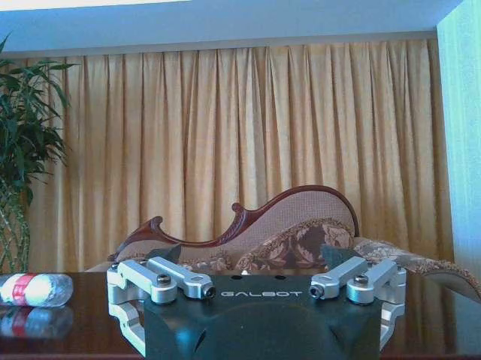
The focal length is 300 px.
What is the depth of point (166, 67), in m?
2.674
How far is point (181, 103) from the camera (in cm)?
261.9
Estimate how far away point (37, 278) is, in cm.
58.3
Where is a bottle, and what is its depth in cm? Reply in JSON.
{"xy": [34, 289], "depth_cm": 58.2}
